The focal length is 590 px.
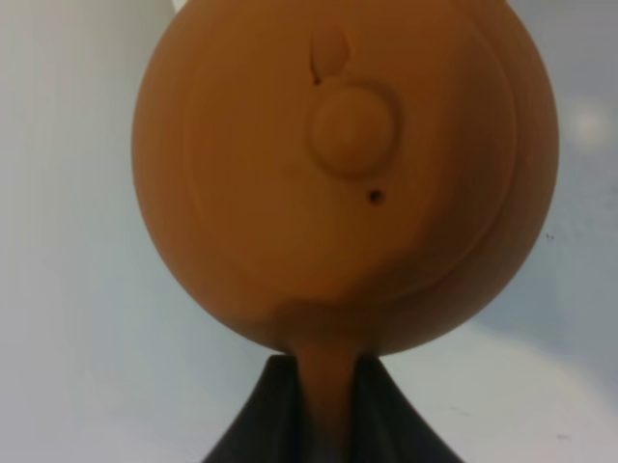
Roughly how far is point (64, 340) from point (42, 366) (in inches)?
0.61

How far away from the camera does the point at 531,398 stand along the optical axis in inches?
8.75

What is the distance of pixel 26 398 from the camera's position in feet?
0.914

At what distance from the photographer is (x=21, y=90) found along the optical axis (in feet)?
0.817

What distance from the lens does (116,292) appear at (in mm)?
284

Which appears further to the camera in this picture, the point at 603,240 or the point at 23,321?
the point at 23,321

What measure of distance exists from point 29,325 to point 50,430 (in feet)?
0.175

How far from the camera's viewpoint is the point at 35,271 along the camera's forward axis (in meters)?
0.268

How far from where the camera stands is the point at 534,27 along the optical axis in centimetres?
17.1

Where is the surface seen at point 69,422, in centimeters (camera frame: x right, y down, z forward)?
(-11.5, 9.5, 28.7)

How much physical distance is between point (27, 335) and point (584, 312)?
234 mm

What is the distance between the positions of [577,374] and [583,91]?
9.7cm

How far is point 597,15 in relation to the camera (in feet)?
0.514

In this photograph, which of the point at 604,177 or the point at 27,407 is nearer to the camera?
the point at 604,177

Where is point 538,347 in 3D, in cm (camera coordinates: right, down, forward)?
(8.3, 4.3, 21.1)

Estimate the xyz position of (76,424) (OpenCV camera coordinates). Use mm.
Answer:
(-112, 97, 289)

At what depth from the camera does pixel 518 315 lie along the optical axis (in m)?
0.213

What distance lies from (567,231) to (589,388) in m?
0.056

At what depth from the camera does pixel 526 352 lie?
0.709 ft

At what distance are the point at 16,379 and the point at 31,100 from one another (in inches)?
5.04

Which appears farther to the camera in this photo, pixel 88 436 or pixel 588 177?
pixel 88 436
